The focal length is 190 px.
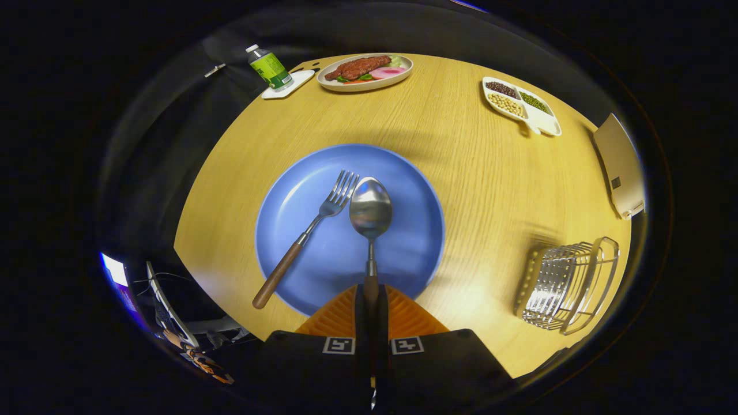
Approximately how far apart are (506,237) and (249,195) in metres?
0.349

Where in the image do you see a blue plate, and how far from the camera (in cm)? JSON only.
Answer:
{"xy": [403, 190], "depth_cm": 19.3}

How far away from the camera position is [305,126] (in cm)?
26.6

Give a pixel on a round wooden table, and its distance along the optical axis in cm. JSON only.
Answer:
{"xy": [461, 173], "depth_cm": 19.5}

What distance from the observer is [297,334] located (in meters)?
0.066

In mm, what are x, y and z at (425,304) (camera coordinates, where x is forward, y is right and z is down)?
(164, 52, 102)

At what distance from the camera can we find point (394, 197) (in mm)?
194

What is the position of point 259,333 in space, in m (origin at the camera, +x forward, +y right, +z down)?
(0.187, -0.171, 0.203)

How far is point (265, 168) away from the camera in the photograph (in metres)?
0.254

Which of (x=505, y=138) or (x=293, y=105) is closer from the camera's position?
(x=505, y=138)

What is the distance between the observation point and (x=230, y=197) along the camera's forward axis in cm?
25.5

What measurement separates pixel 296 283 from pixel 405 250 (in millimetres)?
128

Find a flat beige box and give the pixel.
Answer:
(620, 164)

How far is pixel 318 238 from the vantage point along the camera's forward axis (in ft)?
0.653

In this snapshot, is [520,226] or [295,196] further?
[295,196]

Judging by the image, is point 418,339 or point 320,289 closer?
point 418,339

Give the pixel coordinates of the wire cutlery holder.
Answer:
[568,285]

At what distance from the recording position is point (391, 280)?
0.171 meters

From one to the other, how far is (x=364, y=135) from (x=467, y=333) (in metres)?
0.261

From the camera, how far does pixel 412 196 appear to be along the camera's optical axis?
0.188m

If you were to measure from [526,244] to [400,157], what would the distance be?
0.585ft

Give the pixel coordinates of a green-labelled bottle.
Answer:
(268,67)

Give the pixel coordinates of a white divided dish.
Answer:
[522, 105]
